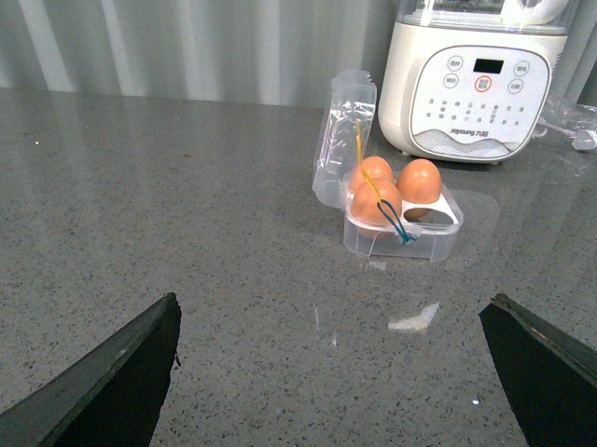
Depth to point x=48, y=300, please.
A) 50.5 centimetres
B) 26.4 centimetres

B) 26.4 centimetres

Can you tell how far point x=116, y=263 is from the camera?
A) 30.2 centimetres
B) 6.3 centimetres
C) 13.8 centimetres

A) 30.2 centimetres

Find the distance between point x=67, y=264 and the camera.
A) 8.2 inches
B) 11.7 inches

B) 11.7 inches

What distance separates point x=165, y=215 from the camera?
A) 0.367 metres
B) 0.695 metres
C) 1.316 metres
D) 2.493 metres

A) 0.367 metres

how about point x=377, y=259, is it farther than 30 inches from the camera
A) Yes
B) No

B) No

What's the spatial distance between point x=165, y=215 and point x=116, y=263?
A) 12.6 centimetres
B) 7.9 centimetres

B) 7.9 centimetres

